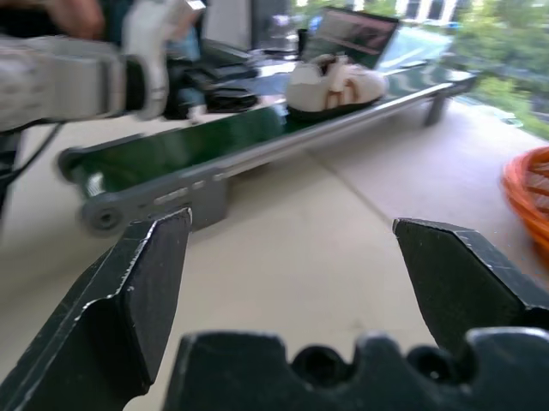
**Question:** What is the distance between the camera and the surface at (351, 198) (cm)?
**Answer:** 37.8 cm

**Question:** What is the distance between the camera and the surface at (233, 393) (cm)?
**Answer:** 4.2 cm

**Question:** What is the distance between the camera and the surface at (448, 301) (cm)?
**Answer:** 7.7 cm

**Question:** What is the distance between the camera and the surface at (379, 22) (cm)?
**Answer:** 73.5 cm

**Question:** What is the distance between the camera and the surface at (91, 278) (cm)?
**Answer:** 6.2 cm

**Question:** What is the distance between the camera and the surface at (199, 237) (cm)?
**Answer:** 31.9 cm

